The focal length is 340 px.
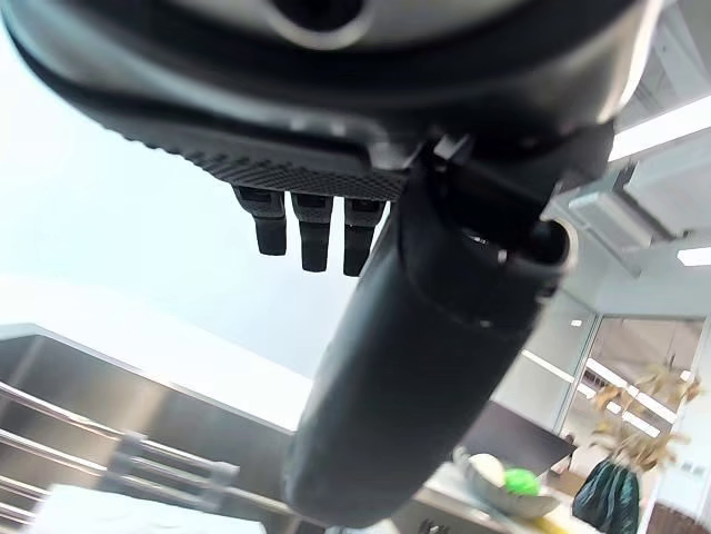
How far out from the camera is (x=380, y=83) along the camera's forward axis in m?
0.045

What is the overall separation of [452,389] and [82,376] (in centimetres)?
49.7

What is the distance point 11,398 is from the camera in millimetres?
284

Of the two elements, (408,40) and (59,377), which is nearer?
(408,40)

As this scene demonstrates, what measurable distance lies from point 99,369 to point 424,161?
50.3cm

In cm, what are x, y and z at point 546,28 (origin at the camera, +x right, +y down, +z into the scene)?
(2.1, -3.0, 4.0)

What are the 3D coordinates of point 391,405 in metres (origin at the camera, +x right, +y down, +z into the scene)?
(0.004, 0.024, 0.065)

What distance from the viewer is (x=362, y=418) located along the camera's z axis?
6.8 centimetres

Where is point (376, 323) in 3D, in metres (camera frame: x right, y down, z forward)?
(0.001, 0.008, 0.063)

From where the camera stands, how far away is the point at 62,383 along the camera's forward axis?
384 millimetres

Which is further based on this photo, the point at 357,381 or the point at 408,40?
the point at 357,381

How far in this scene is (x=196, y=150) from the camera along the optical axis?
0.061 meters

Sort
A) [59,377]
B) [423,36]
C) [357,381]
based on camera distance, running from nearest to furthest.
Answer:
[423,36]
[357,381]
[59,377]

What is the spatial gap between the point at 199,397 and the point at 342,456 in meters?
0.441

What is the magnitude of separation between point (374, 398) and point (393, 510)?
3.5cm

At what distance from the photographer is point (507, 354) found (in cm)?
6.1

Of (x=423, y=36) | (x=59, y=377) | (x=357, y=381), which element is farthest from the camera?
(x=59, y=377)

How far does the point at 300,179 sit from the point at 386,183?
0.79 inches

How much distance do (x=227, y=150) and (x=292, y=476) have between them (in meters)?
0.077

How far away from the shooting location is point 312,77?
45 millimetres

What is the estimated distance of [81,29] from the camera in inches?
1.58

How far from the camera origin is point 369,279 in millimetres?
65

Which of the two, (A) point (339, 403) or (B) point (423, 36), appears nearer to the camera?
(B) point (423, 36)
